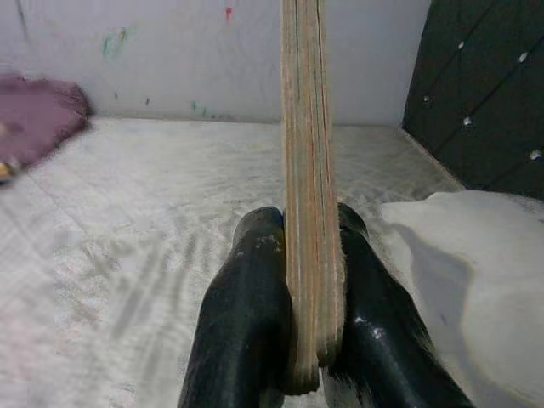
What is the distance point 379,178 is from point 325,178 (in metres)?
0.981

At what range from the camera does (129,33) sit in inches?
49.39

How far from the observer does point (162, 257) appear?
684 millimetres

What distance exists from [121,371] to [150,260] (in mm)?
232

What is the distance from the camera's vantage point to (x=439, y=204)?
646mm

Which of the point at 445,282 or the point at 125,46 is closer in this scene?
the point at 445,282

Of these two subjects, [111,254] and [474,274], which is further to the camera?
[111,254]

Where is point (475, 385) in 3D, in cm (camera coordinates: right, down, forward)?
(24.9, 22.5, 42.6)

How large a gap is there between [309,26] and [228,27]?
51.28 inches

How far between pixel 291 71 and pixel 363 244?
0.159 feet

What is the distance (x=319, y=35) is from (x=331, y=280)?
6.6 centimetres

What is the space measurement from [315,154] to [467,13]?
116.2cm

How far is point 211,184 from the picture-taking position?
3.081 feet

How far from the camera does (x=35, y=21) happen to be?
4.051ft

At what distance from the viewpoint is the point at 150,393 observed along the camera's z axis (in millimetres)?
453

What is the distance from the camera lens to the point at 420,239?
0.596 meters

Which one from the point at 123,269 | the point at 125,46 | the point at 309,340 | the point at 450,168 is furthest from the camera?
the point at 125,46

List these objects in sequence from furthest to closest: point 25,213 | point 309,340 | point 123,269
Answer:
point 25,213
point 123,269
point 309,340

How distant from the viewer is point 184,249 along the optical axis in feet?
2.319

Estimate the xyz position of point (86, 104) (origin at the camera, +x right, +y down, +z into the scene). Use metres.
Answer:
(-0.729, -0.383, 1.341)

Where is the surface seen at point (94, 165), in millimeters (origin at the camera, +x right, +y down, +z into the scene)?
(-526, -112, 1013)

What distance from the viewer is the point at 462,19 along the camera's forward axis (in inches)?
38.88
